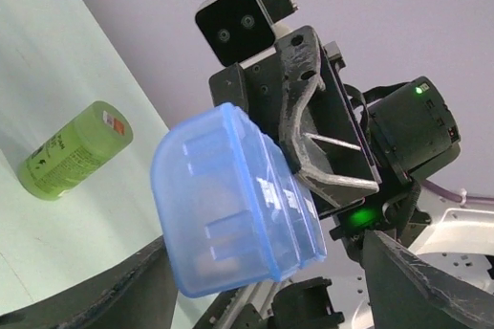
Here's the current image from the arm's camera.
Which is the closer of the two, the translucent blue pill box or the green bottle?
The translucent blue pill box

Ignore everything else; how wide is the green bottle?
5 cm

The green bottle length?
12 cm

